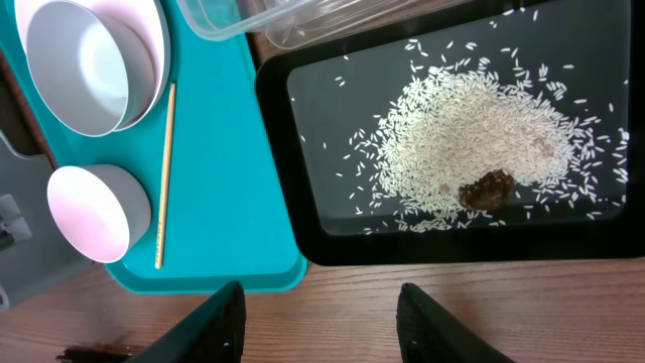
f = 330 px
[INFO] point (545, 77) depth estimate: 23.2 centimetres
[INFO] point (409, 334) depth: 8.2 centimetres
[INFO] point (136, 284) vs point (199, 49) closest: point (199, 49)
[INFO] point (461, 270) z-depth: 30.0 centimetres
